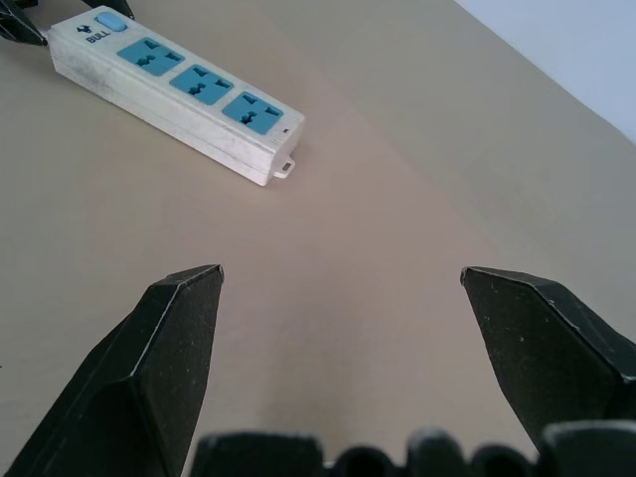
narrower than 4 centimetres, the strip?
no
How far away does the strip sit from the point where this was shot in cm?
25.4
How long is the strip, measured along its longest visible side in cm?
16.6
